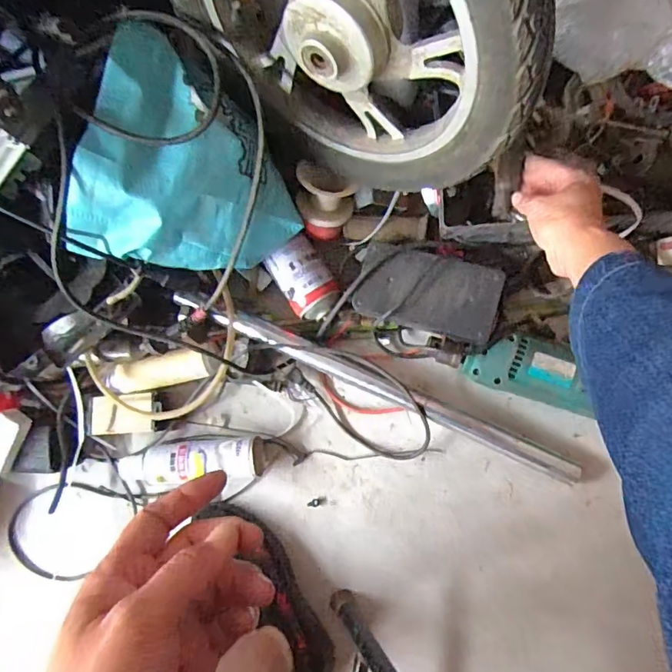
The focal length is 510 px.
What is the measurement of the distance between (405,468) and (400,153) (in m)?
0.380

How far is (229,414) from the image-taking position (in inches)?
26.93

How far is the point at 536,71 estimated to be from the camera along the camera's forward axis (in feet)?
1.185

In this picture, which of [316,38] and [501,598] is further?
[501,598]

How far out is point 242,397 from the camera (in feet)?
2.219

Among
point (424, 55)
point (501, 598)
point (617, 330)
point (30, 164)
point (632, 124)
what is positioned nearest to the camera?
point (617, 330)

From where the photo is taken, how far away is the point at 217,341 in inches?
26.76

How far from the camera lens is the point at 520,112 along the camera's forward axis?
392 millimetres

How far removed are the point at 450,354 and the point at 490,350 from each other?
0.047m

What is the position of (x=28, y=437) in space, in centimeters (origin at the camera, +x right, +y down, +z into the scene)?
(-39.3, 12.9, 64.7)

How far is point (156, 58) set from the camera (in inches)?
19.15

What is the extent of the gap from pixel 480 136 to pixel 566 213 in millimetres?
96

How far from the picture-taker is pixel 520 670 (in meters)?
0.597

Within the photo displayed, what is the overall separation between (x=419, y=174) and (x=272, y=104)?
0.182 m

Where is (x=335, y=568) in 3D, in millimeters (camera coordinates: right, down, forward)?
(0, 298, 647)

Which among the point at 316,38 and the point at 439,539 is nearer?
the point at 316,38

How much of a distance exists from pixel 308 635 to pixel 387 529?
152 mm

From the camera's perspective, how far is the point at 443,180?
50.4 centimetres

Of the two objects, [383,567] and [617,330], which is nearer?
[617,330]

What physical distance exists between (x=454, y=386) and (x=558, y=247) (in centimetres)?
25.0

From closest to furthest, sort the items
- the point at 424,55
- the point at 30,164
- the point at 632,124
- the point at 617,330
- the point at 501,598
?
the point at 617,330 < the point at 424,55 < the point at 30,164 < the point at 632,124 < the point at 501,598

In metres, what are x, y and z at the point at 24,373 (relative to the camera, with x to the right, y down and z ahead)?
(-0.342, 0.041, 0.556)

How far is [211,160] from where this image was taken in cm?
50.0
